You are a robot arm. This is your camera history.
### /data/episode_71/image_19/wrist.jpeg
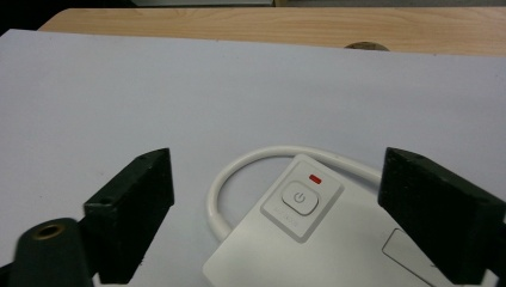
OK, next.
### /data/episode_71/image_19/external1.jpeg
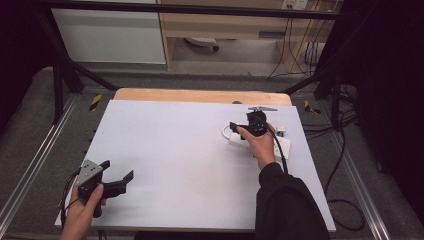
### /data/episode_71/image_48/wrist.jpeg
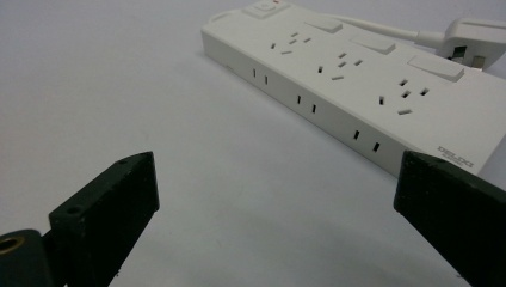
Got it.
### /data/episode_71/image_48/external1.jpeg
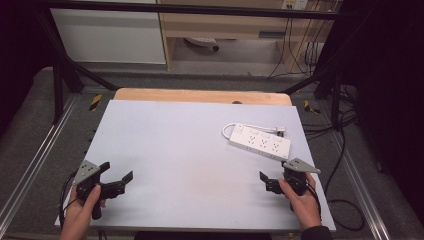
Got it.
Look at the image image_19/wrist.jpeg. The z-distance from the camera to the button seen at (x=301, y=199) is 137 mm.
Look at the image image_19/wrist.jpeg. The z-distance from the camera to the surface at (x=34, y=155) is 243 mm.
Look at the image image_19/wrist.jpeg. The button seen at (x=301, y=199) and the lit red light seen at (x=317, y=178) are 15 mm apart.
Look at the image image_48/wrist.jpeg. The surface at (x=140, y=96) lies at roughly 203 mm from the camera.
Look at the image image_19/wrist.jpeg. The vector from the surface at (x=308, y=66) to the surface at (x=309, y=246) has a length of 160 mm.
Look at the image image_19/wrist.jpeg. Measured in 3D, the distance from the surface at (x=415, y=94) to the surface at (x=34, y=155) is 335 mm.
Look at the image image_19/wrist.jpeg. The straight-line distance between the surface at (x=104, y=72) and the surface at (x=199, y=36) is 122 mm.
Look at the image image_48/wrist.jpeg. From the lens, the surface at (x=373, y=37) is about 191 mm away.
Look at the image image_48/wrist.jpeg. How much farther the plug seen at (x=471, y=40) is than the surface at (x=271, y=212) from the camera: 42 mm.
